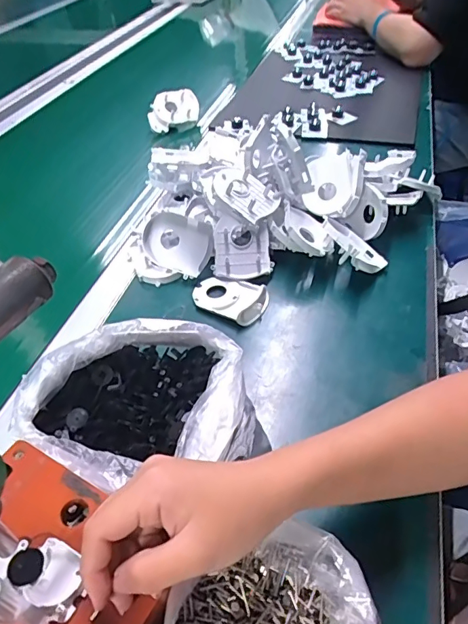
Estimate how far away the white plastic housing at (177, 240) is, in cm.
57.1
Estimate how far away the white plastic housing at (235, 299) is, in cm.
53.8
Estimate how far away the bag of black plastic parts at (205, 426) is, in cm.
40.7
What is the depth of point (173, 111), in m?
0.861
